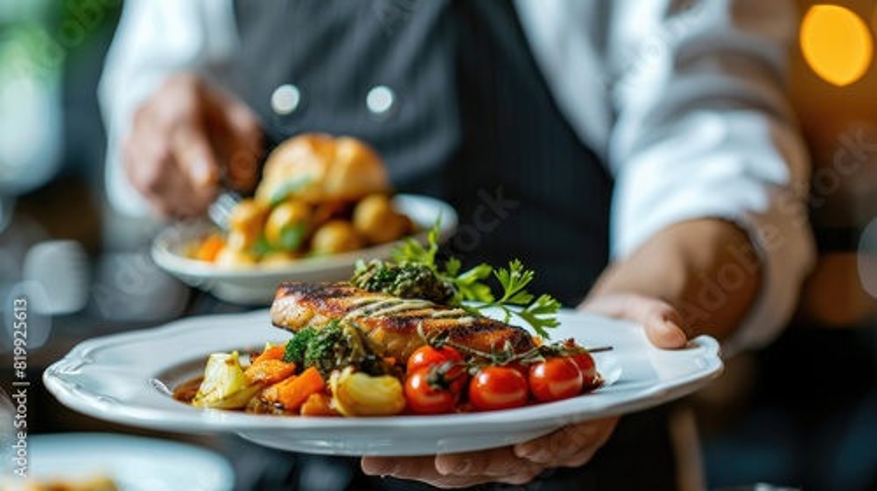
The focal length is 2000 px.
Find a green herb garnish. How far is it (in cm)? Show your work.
Position in the image: (481, 290)
Edge pixels: (399, 246), (558, 323)
Apparent span = √((558 - 399)² + (323 - 246)²) = 177 px
Physical span ≈ 8.9 cm
Distance = focal length · physical span / apparent span = 2000 · 8.9 / 177 = 100.6 cm
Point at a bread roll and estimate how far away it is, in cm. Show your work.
Position in the image: (321, 170)
Edge pixels: (263, 174), (383, 167)
Apparent span = √((383 - 263)² + (174 - 167)²) = 120 px
Physical span ≈ 7.3 cm
Distance = focal length · physical span / apparent span = 2000 · 7.3 / 120 = 121.7 cm
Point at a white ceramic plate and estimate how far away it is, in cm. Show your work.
Position in the image: (186, 348)
Edge pixels: (44, 379), (713, 379)
Apparent span = 713 - 44 = 669 px
Physical span ≈ 30.6 cm
Distance = focal length · physical span / apparent span = 2000 · 30.6 / 669 = 91.5 cm
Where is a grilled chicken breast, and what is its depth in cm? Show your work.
Position in the image: (390, 318)
Edge pixels: (274, 300), (534, 346)
Apparent span = √((534 - 274)² + (346 - 300)²) = 264 px
Physical span ≈ 12.6 cm
Distance = focal length · physical span / apparent span = 2000 · 12.6 / 264 = 95.5 cm
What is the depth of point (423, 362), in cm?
90.9
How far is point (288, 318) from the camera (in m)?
0.973
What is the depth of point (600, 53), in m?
1.520
